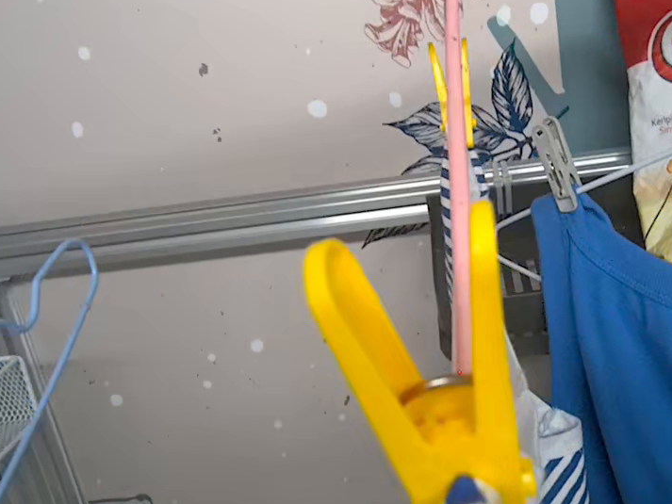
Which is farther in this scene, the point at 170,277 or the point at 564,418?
the point at 170,277

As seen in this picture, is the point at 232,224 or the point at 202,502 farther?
the point at 202,502

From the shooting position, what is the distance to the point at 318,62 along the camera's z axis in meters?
0.563

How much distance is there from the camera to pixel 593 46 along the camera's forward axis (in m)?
0.525

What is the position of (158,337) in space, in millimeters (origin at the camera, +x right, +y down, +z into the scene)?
(-162, 76, 665)

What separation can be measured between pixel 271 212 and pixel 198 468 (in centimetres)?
30.1

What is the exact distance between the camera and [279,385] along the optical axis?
0.674 metres

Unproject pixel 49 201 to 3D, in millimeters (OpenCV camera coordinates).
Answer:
(-242, -44, 621)

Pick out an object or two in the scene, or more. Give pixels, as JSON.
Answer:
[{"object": "yellow clothespin", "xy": [445, 441]}]

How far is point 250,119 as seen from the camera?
0.585m

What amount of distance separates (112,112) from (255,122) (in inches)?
4.69

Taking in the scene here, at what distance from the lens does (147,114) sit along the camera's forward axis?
0.592 metres

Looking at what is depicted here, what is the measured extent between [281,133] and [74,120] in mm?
172

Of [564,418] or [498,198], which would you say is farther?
[498,198]

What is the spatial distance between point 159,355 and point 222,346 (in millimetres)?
60

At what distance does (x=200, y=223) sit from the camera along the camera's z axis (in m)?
0.564

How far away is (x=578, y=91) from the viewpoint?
541mm

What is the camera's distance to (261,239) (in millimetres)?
565
